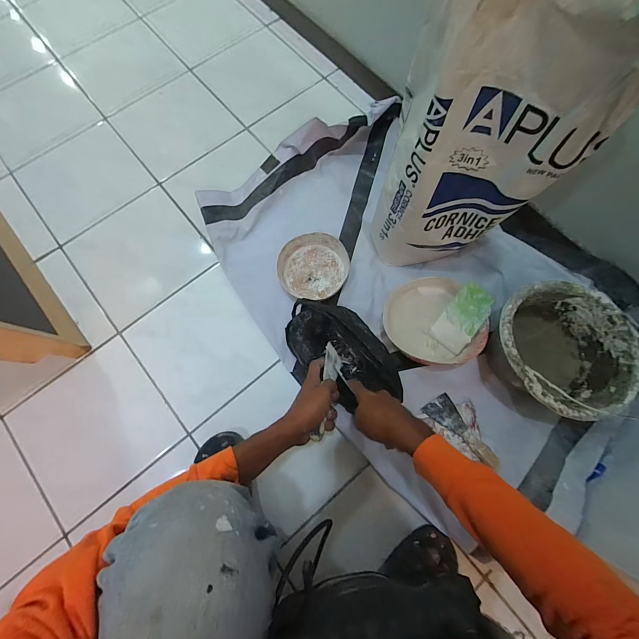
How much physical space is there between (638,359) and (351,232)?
24.50 inches

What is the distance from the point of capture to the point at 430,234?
1.976 ft

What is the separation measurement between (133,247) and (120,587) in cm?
82.7

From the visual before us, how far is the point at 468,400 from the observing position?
65.5cm

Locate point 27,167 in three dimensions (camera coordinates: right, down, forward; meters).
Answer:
(-0.821, -0.428, 0.836)

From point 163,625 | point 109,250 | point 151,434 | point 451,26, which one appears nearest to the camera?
point 163,625

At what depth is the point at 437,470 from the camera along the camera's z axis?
1.142 feet

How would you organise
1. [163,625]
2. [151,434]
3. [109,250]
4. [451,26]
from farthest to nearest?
[109,250], [151,434], [451,26], [163,625]

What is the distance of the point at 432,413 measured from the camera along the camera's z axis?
644 mm

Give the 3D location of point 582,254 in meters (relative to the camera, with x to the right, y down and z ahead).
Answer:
(0.603, -0.149, 0.682)

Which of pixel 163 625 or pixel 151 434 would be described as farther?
pixel 151 434

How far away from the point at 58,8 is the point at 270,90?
2.911 ft

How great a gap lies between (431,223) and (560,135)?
8.72 inches

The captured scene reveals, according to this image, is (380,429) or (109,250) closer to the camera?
(380,429)

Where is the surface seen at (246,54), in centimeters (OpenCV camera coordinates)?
(-23.1, -84.2, 94.5)

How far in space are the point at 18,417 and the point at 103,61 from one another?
1.170 meters

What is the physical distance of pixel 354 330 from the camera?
603 millimetres

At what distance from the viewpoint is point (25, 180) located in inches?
32.54

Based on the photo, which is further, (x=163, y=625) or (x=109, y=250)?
(x=109, y=250)

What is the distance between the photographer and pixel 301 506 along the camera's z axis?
0.616 metres

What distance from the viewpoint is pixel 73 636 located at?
20.7cm

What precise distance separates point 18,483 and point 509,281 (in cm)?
117.8

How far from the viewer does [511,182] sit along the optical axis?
0.463 m
